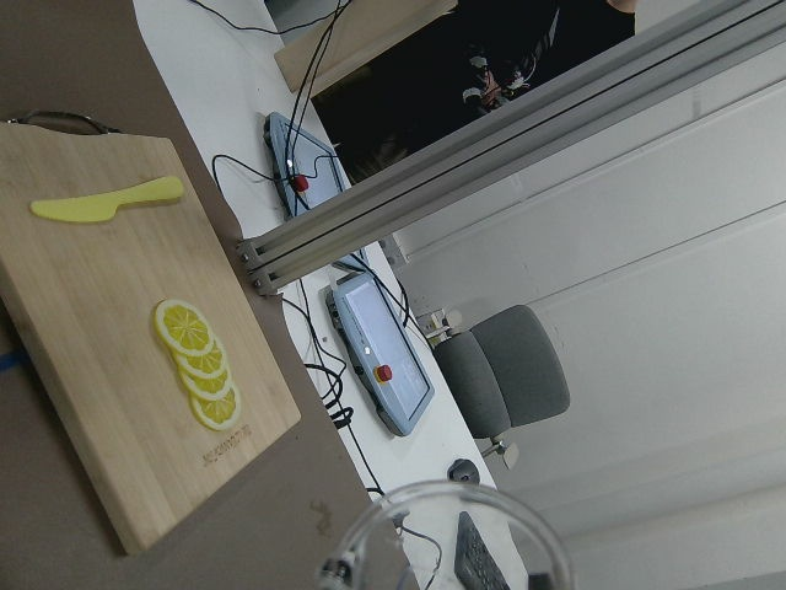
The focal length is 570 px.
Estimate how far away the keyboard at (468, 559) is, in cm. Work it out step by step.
Physical size ≈ 1.1 cm
Edge pixels: (454, 568), (486, 550)
Apparent size = √((486 - 454)² + (568 - 550)²) = 37 px
Distance from the camera = focal length × physical size / apparent size = 570 × 1.1 / 37 = 16.9 cm
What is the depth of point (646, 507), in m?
2.258
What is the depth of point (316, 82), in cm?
126.0
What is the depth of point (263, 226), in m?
0.927
